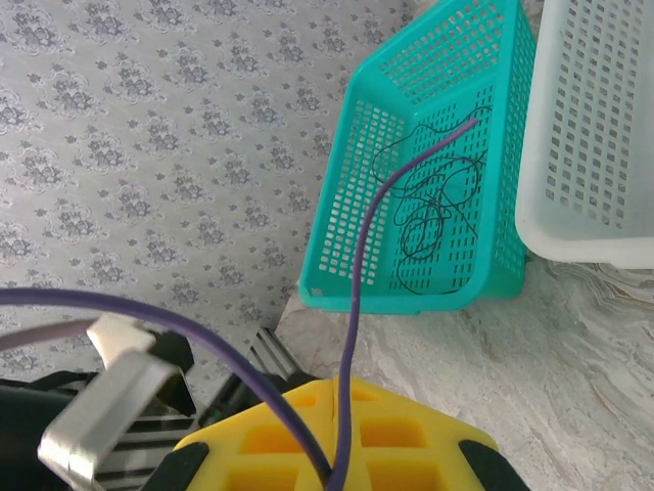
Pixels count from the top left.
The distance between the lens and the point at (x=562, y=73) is 296 millimeters.
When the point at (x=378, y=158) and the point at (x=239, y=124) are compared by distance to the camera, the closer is the point at (x=378, y=158).
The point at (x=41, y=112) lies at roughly 550 millimeters from the camera.
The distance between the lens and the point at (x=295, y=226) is 769 millimeters.
